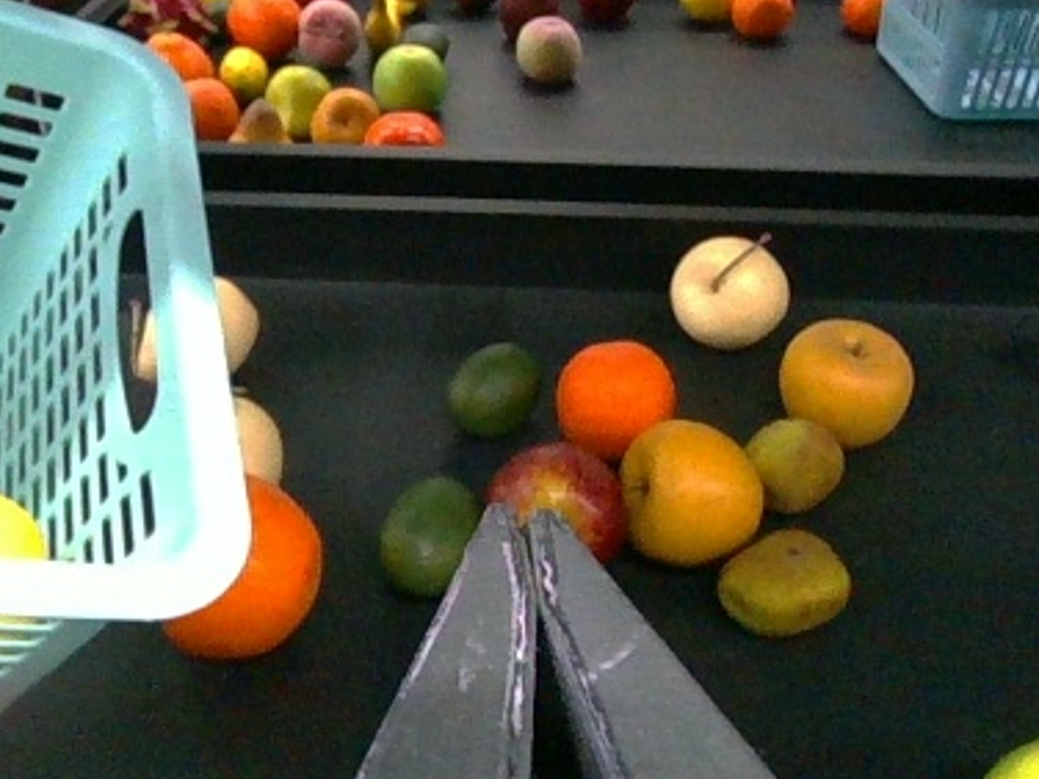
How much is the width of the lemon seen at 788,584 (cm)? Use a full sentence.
The lemon seen at 788,584 measures 6.7 cm across.

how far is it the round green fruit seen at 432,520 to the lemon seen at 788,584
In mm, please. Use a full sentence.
Measured in 3D, the distance from the round green fruit seen at 432,520 to the lemon seen at 788,584 is 204 mm.

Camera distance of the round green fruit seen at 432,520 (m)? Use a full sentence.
The distance from the camera to the round green fruit seen at 432,520 is 0.651 m.

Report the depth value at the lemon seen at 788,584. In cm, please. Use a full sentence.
From where the picture was taken, the lemon seen at 788,584 is about 60.7 cm away.

